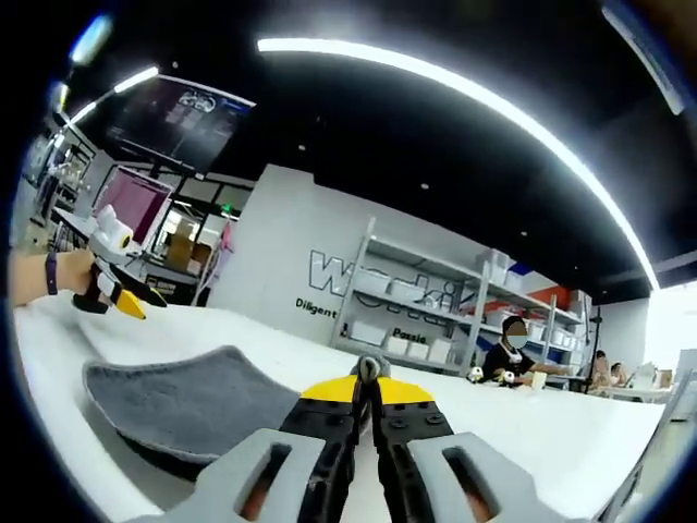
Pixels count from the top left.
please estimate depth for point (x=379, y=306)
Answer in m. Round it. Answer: About 2.89 metres from the camera.
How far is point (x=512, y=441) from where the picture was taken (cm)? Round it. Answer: It's about 31 centimetres away.
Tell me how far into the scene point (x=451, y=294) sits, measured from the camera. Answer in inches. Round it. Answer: Its depth is about 121 inches.
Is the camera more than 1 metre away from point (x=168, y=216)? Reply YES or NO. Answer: YES
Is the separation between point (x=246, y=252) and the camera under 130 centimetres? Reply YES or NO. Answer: NO
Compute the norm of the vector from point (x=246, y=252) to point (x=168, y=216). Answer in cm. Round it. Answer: They're about 221 centimetres apart.
